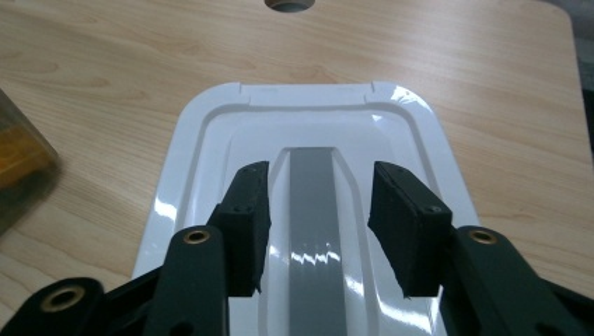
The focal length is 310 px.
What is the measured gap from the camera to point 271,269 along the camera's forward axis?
0.15m

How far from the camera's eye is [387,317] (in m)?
0.14

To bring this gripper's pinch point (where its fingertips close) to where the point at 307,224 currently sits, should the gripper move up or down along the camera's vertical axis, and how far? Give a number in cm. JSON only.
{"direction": "down", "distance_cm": 2.2}

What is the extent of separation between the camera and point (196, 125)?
192mm

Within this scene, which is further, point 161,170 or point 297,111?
point 297,111

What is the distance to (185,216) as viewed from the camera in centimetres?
16.2

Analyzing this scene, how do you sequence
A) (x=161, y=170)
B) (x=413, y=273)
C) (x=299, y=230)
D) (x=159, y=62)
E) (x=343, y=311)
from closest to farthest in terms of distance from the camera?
(x=413, y=273), (x=343, y=311), (x=299, y=230), (x=161, y=170), (x=159, y=62)

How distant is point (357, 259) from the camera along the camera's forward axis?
0.15 metres

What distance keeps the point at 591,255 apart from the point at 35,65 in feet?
1.29

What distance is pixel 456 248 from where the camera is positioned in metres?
0.07

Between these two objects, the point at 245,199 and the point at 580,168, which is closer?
the point at 245,199

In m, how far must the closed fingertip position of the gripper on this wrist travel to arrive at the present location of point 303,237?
0.05

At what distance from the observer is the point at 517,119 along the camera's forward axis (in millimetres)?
210

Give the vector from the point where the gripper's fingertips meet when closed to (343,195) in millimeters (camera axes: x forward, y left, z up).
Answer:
(59, -18, -9)

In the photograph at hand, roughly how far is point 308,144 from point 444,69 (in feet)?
0.44

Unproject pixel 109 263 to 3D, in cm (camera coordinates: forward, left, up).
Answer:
(15.6, 9.6, -5.0)

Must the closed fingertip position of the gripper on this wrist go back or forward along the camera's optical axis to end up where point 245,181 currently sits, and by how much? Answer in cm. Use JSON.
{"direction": "back", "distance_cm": 2.3}

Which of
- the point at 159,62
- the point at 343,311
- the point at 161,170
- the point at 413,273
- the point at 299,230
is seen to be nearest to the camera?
the point at 413,273

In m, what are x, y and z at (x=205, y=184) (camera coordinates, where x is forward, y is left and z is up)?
(0.175, 0.052, -0.009)

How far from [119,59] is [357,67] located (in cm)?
19.3

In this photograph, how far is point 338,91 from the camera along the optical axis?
0.21 m

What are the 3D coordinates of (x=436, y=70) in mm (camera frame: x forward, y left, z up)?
(238, -110, 76)

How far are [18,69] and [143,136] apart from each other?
135 millimetres

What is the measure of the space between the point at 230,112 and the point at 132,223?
90 millimetres

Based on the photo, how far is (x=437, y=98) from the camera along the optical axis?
0.22 m

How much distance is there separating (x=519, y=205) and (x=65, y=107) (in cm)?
30.4
